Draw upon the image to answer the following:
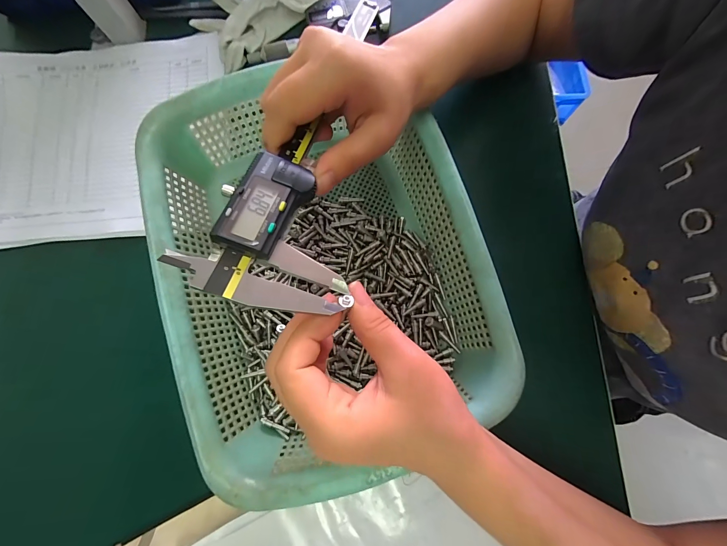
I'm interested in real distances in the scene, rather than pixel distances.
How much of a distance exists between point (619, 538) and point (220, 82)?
0.397m

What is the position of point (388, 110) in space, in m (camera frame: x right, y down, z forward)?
(0.015, -0.098, 0.190)

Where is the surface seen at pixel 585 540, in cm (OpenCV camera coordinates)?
(11.7, 14.1, 16.6)

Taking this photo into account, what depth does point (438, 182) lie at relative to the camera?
244 millimetres

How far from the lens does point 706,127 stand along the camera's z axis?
17.5 centimetres

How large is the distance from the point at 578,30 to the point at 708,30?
0.076m

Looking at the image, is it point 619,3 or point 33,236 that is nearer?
point 619,3

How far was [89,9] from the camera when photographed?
0.996 ft

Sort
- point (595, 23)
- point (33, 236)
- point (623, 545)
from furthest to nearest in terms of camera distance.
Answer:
point (33, 236)
point (595, 23)
point (623, 545)

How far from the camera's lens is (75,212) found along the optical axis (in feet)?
1.019

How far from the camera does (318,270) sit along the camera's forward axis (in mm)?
161

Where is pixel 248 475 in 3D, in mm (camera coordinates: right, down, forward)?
(-76, 133, 207)

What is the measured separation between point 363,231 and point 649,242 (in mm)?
207

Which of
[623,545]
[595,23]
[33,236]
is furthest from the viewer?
[33,236]

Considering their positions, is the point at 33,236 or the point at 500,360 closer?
the point at 500,360

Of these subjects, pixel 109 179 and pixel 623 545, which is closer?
pixel 623 545

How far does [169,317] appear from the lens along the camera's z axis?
21.4 cm

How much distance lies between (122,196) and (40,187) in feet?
0.277

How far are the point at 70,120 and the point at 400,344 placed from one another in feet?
1.366

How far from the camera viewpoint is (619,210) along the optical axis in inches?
8.97

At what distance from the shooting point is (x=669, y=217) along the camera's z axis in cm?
19.8

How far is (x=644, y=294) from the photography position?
0.217m

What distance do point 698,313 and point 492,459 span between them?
0.516 ft
